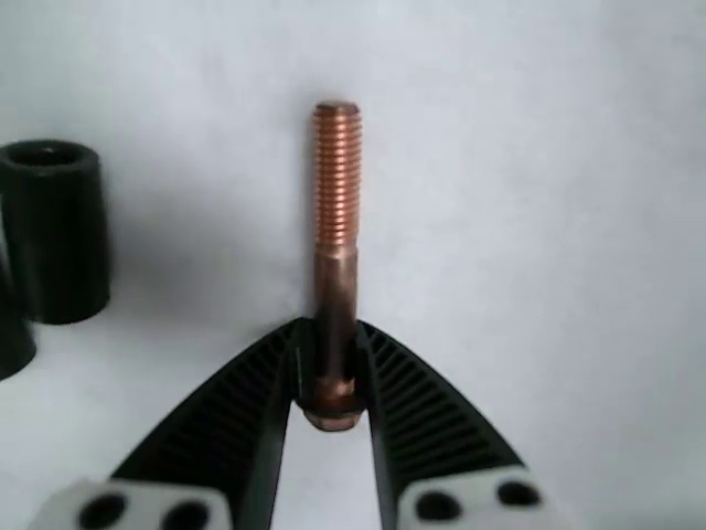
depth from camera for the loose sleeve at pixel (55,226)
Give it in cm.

9.5 centimetres.

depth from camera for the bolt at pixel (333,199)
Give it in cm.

10.3 centimetres.

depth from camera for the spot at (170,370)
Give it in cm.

13.1 centimetres.

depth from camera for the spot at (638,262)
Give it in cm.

11.7 centimetres.

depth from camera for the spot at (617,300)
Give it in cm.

12.2 centimetres.

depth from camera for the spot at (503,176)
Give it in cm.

10.6 centimetres.

